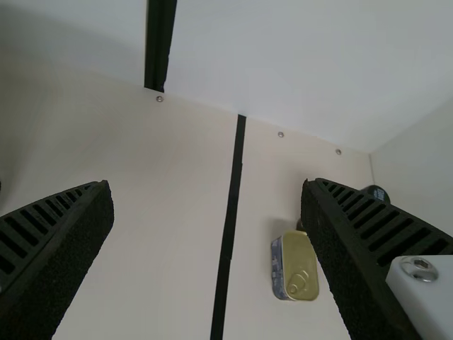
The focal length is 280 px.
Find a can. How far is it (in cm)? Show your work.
Location: (294, 263)
Edges: (292, 231), (295, 300)
Size in the image = √((295 - 292)² + (300 - 231)²) = 69 px
Real size ≈ 9.8 cm
Distance = focal length × real size / size in the image = 280 × 9.8 / 69 = 39.8 cm
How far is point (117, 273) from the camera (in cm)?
37.9
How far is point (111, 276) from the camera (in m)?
0.38
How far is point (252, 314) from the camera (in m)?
0.41
